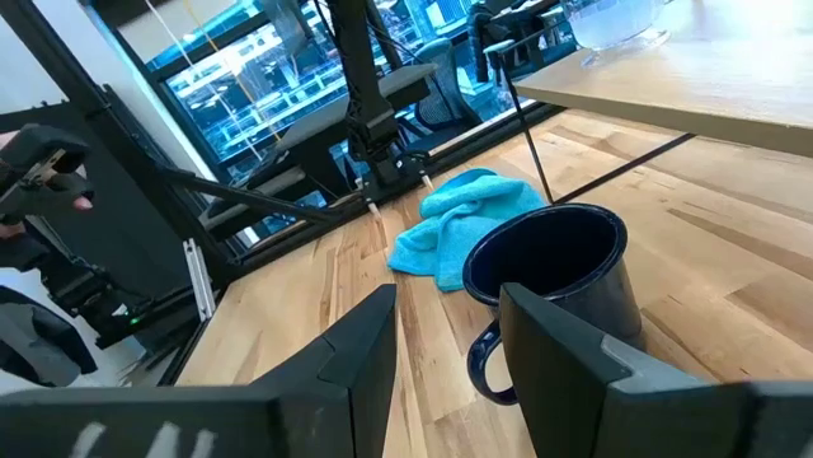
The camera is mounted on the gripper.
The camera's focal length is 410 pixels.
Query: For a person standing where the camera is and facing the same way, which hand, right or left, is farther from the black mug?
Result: left
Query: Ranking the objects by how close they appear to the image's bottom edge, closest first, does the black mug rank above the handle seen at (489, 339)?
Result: no
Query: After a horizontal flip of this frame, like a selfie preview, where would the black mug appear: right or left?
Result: left
